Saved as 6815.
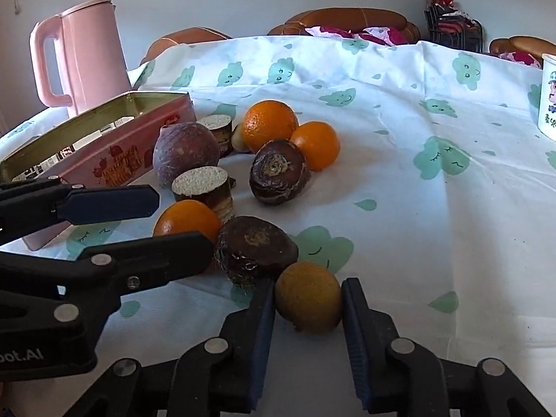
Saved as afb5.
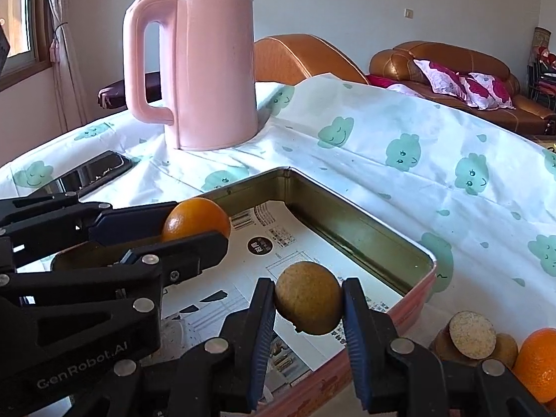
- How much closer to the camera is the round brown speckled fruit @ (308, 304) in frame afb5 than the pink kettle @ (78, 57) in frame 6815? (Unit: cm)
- 26cm.
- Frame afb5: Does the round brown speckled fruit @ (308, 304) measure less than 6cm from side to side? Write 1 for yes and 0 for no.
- 1
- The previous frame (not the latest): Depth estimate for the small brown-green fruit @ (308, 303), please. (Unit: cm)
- 10cm.
